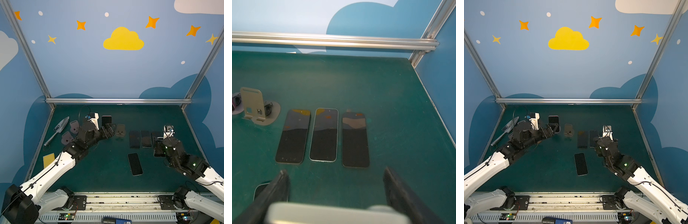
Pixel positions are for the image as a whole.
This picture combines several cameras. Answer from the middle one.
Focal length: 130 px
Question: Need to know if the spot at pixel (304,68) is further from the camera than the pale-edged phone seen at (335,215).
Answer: Yes.

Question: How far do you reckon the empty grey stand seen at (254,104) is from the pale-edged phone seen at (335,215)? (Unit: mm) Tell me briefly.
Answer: ~352 millimetres

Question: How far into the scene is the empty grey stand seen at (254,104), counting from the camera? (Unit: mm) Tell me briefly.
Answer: Estimated at 313 millimetres.

